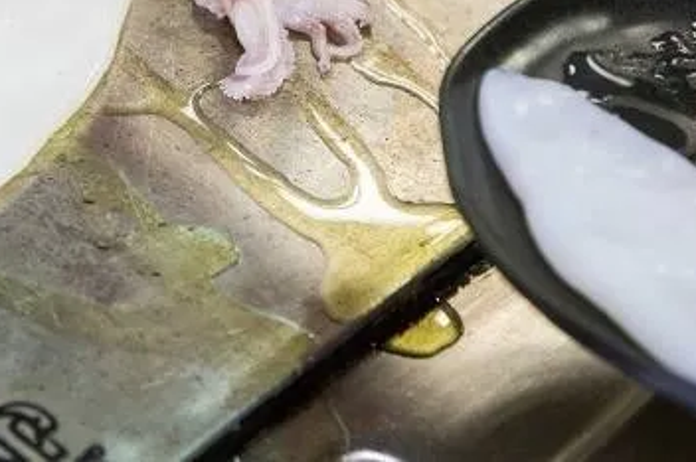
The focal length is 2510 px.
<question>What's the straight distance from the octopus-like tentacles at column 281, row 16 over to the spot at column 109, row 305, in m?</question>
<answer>0.190 m.</answer>
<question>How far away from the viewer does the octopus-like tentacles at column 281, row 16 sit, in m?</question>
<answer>1.177 m.</answer>
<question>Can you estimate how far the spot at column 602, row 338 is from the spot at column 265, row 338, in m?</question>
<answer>0.163 m.</answer>
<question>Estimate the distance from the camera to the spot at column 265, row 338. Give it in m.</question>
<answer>1.046 m.</answer>
